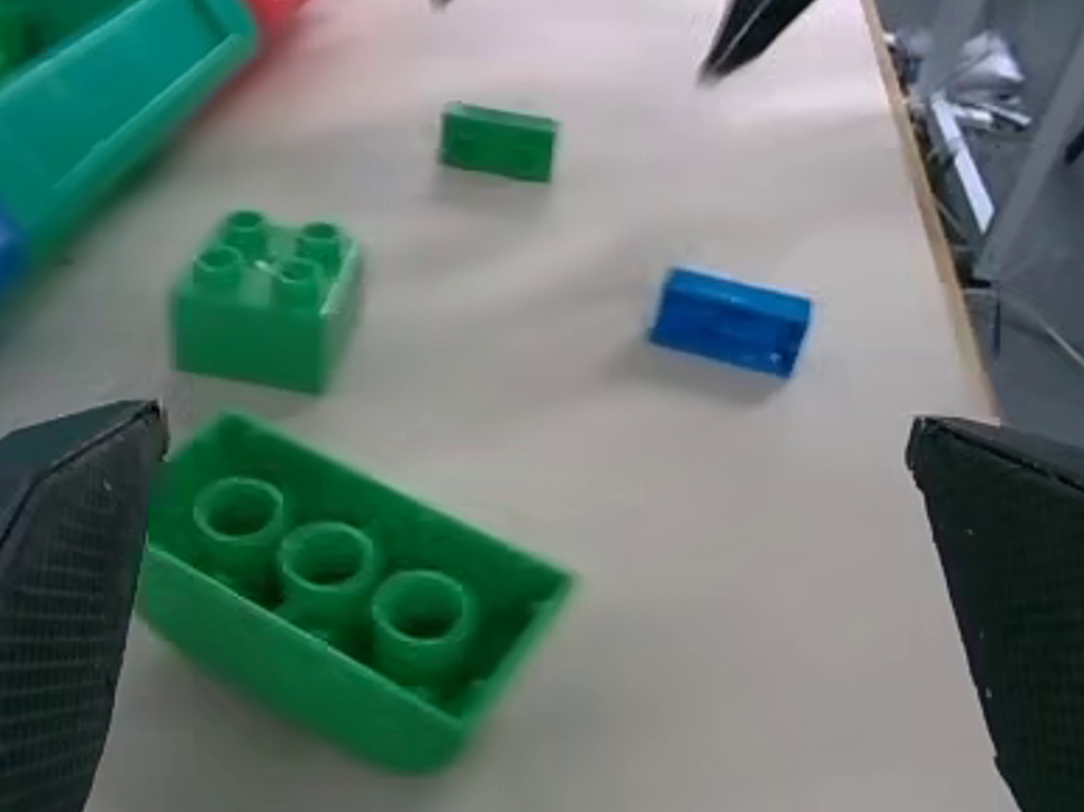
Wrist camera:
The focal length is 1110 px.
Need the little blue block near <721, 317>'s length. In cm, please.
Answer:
~3.1 centimetres
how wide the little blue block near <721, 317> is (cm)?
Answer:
~1.7 centimetres
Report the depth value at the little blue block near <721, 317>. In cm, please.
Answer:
~23.5 centimetres
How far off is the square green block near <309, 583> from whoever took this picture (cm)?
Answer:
~14.9 centimetres
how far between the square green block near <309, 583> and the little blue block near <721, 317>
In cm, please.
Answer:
~12.2 centimetres
